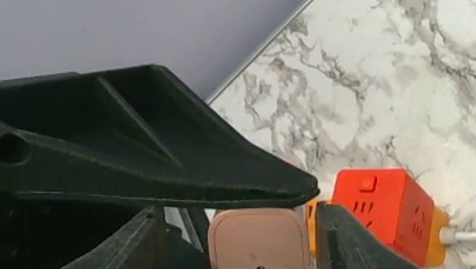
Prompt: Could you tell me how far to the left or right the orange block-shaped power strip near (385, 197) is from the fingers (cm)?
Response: right 9.4 centimetres

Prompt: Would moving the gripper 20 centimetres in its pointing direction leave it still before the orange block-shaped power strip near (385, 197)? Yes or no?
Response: no

